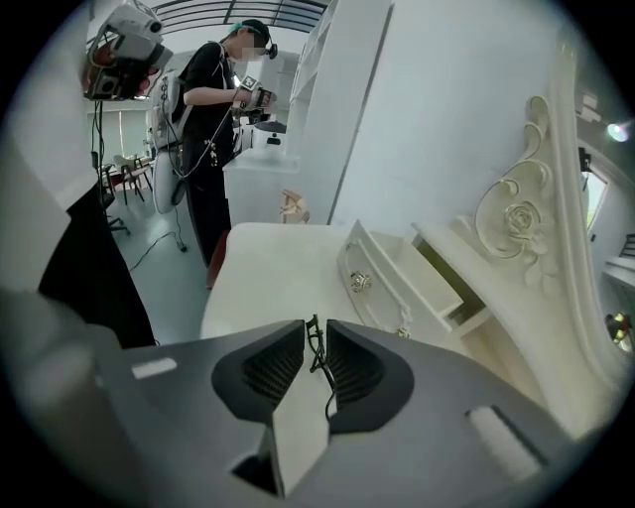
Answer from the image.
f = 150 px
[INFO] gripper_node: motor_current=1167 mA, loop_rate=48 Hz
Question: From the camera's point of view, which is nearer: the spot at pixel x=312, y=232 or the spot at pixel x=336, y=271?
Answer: The spot at pixel x=336, y=271

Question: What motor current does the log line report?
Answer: The log line reports a motor current of 1167 mA.

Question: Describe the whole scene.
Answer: A gripper with two dark jaws faces a pale piece of furniture with a drawer and a carved mirror frame. In the background, a person in dark clothes and a cap stands by a white counter, wearing a pack and holding some equipment. Further back are chairs and windows in a bright room.

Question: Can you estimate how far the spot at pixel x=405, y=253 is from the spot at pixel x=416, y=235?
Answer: 4.0 cm

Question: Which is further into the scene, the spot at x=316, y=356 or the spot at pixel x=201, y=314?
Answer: The spot at pixel x=201, y=314

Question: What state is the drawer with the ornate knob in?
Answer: Pulled open

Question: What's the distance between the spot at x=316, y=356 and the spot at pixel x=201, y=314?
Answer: 107.7 cm

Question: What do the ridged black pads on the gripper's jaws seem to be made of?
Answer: They seem to be made of rubber or a soft plastic.

